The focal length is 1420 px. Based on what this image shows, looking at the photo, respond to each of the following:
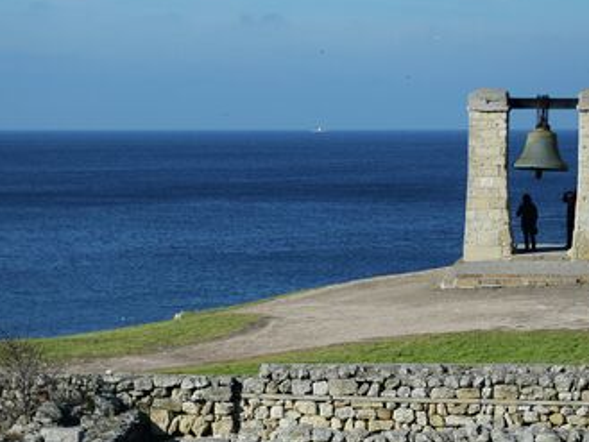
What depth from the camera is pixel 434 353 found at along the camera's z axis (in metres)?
22.6

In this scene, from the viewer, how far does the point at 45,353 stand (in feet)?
82.9

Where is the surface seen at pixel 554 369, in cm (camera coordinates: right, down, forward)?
(328, 188, 1806)

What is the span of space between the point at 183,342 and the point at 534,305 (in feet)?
21.9

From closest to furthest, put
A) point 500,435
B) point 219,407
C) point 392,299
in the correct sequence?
1. point 500,435
2. point 219,407
3. point 392,299

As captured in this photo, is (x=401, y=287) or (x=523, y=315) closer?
(x=523, y=315)

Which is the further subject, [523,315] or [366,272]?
[366,272]

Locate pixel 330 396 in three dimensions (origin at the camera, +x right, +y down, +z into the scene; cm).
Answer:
(44, 218, 1772)

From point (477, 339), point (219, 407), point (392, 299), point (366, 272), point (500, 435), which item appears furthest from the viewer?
point (366, 272)

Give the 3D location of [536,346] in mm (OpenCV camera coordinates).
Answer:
(3836, 1990, 22684)

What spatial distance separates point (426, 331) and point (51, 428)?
1115 cm

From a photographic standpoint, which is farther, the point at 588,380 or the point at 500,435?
the point at 588,380

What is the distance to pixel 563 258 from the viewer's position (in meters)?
30.5

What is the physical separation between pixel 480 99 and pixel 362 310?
592 centimetres

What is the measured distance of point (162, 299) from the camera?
206 feet

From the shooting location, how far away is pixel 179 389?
1753 centimetres

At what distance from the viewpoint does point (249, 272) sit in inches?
2835

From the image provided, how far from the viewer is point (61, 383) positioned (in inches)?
676

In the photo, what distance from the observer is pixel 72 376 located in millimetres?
17635

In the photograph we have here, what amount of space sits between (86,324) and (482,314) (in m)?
31.7

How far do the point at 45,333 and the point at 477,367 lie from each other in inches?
1500

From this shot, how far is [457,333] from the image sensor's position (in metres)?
24.1

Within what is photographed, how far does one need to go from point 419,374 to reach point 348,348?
5.53m
